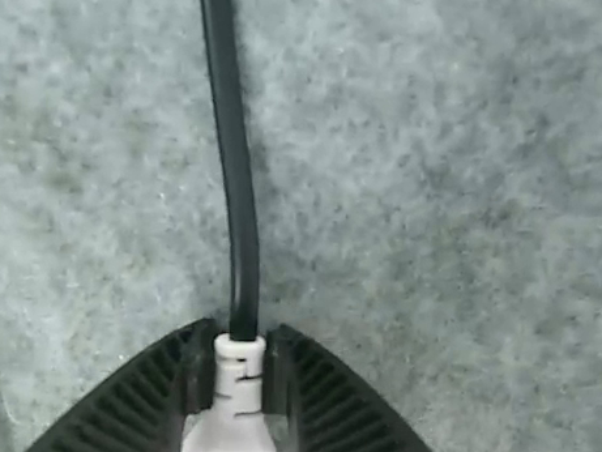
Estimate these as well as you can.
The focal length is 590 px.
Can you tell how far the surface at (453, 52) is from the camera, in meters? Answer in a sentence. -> The camera is separated from the surface at (453, 52) by 0.120 m.
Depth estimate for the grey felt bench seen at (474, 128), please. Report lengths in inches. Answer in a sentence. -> Measured from the camera, the grey felt bench seen at (474, 128) is 4.9 in away.
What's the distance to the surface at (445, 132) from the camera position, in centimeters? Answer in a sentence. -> The distance from the camera to the surface at (445, 132) is 12.3 cm.
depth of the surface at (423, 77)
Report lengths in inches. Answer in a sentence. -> The distance from the camera to the surface at (423, 77) is 4.7 in.
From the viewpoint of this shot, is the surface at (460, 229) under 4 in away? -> nope
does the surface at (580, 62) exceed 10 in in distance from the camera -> nope
